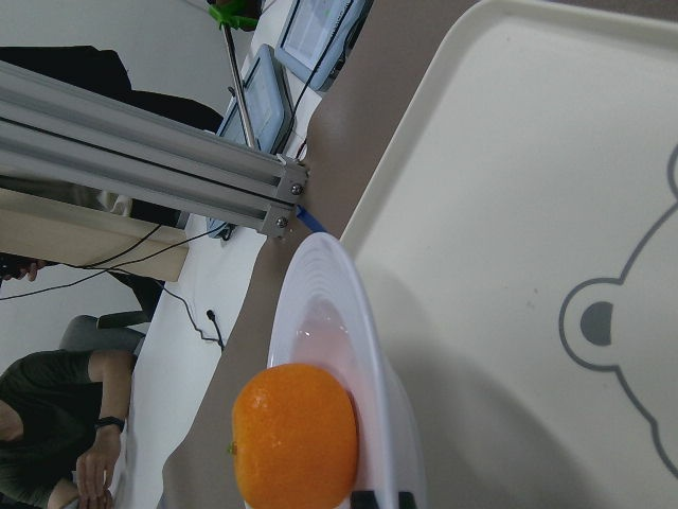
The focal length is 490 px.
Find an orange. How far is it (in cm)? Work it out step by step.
Location: (295, 432)
Edges: (233, 436), (356, 436)
Apparent size = 356 - 233 = 123 px
Physical size ≈ 5.3 cm
Distance from the camera = focal length * physical size / apparent size = 490 * 5.3 / 123 = 21.1 cm
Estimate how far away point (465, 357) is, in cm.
23.0
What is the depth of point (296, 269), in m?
0.265
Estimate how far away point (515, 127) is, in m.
0.240
